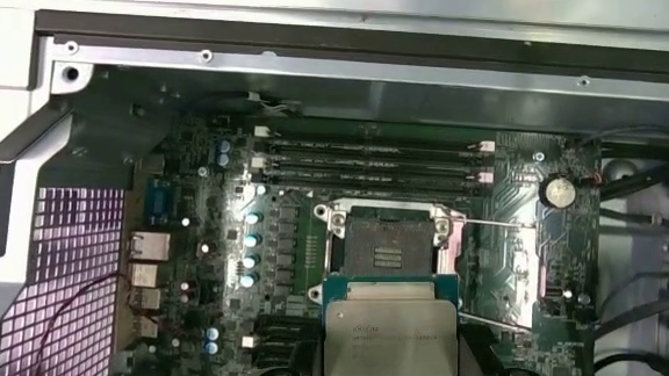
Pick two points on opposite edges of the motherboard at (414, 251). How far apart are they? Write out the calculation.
Actual span ≈ 30.5 cm
Endpoints: (130, 248), (596, 254)
Span in pixels = sqrt((596 - 130)^2 + (254 - 248)^2) = 466 px
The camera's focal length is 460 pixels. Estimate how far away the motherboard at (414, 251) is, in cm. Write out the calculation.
Depth = focal length * actual span / span in pixels = 460 * 30.5 / 466 = 30.1 cm
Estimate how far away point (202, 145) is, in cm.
31.7
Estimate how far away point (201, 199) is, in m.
0.315
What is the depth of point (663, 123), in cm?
24.9
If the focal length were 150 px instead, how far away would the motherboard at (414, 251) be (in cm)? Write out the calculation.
Depth = focal length * actual span / span in pixels = 150 * 30.5 / 466 = 9.8 cm
